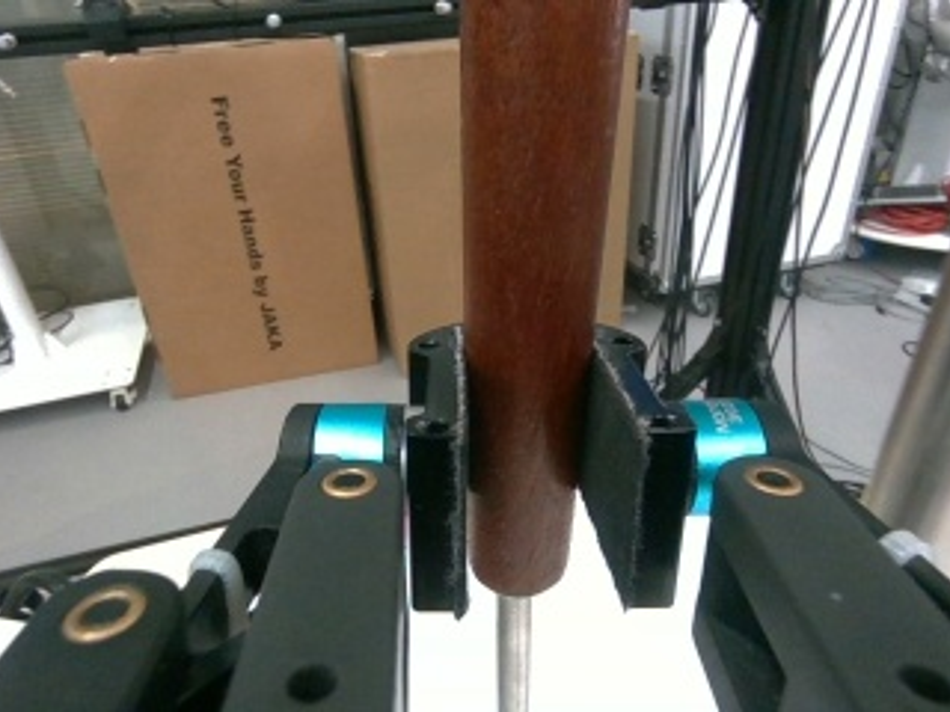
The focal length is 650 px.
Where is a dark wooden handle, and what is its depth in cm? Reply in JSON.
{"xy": [544, 45], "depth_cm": 7.2}
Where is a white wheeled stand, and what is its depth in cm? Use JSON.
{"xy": [81, 363], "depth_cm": 195.6}
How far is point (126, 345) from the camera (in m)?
2.04
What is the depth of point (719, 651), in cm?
7.0
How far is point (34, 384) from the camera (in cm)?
187.0
